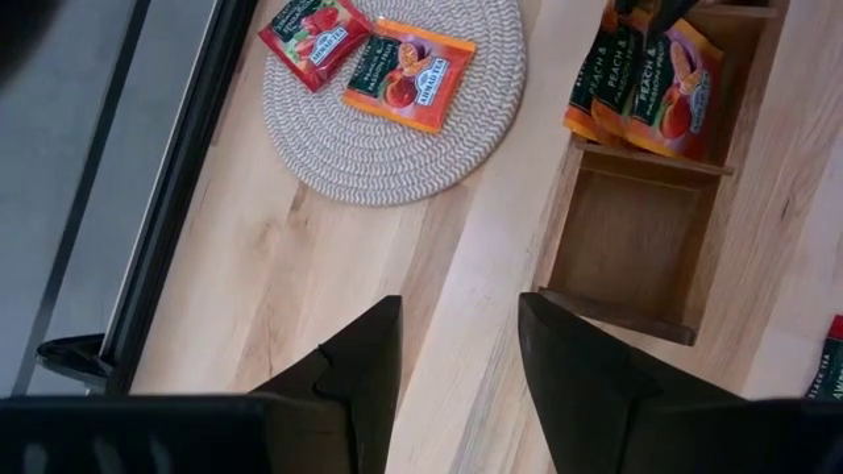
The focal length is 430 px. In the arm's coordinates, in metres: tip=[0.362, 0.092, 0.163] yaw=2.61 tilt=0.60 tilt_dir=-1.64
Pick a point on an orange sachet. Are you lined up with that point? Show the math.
Orange sachet: at (410, 66)
Where the gripper would land if lowered vertically: (519, 317)
Error right in the image: about -0.062 m
Error up in the image: about 0.167 m
Image right, in the arm's axes = (cos(yaw), sin(yaw)) = (cos(2.61), sin(2.61)) = (-0.862, 0.507)
Image up, in the arm's axes = (-sin(yaw), cos(yaw)) = (-0.507, -0.862)
Move = error right * image right + error up * image up = -0.062 * (-0.862, 0.507) + 0.167 * (-0.507, -0.862) = (-0.031, -0.175) m
New position = tip + move = (0.362, 0.092) + (-0.031, -0.175) = (0.331, -0.083) m
Length of the move = sqrt((-0.031)^2 + (-0.175)^2) = 0.178 m
Lined up (within 0.02 m)? 0.178 >= 0.02, so no
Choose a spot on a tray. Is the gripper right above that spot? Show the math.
Tray: at (632, 250)
Where the gripper would land if lowered vertically: (519, 317)
Error right in the image: about 0.066 m
Error up in the image: about 0.038 m
Image right, in the arm's axes = (cos(yaw), sin(yaw)) = (cos(2.61), sin(2.61)) = (-0.862, 0.507)
Image up, in the arm's axes = (-sin(yaw), cos(yaw)) = (-0.507, -0.862)
Move = error right * image right + error up * image up = 0.066 * (-0.862, 0.507) + 0.038 * (-0.507, -0.862) = (-0.076, 0.001) m
New position = tip + move = (0.362, 0.092) + (-0.076, 0.001) = (0.286, 0.093) m
Length of the move = sqrt((-0.076)^2 + 0.001^2) = 0.076 m
Lined up (within 0.02 m)? 0.076 >= 0.02, so no
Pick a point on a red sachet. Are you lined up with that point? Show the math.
Red sachet: at (314, 32)
Where the gripper would land if lowered vertically: (519, 317)
Error right in the image: about -0.135 m
Error up in the image: about 0.206 m
Image right, in the arm's axes = (cos(yaw), sin(yaw)) = (cos(2.61), sin(2.61)) = (-0.862, 0.507)
Image up, in the arm's axes = (-sin(yaw), cos(yaw)) = (-0.507, -0.862)
Move = error right * image right + error up * image up = -0.135 * (-0.862, 0.507) + 0.206 * (-0.507, -0.862) = (0.012, -0.246) m
New position = tip + move = (0.362, 0.092) + (0.012, -0.246) = (0.374, -0.154) m
Length of the move = sqrt(0.012^2 + (-0.246)^2) = 0.246 m
Lined up (within 0.02 m)? 0.246 >= 0.02, so no
